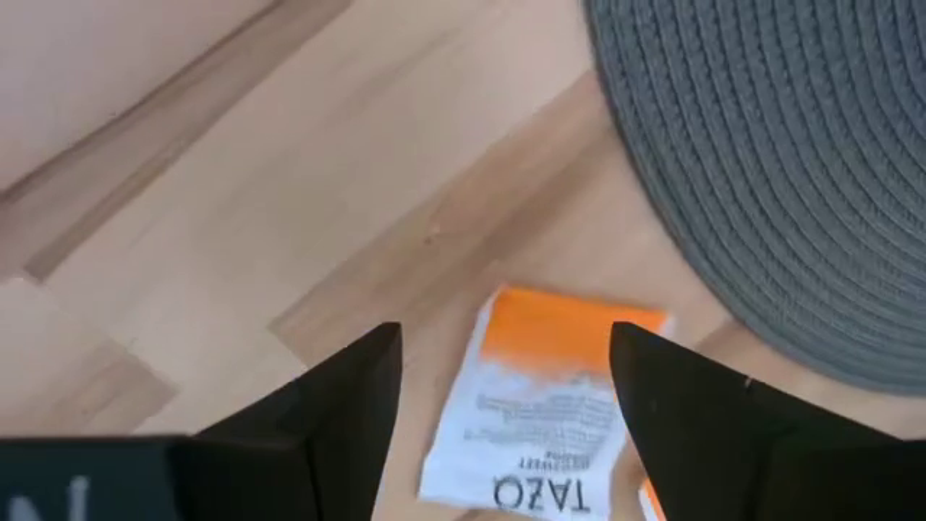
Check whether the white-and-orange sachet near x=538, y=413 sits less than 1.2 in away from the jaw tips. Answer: No.
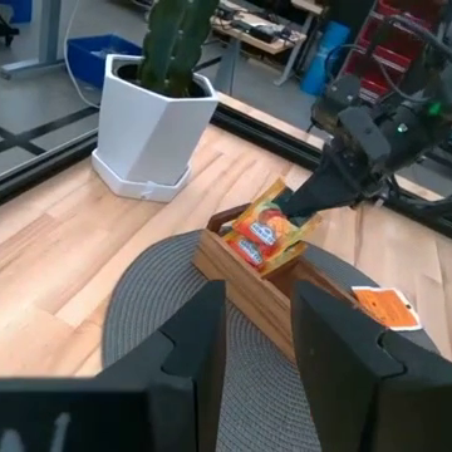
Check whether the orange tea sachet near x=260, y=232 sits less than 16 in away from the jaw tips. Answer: Yes.
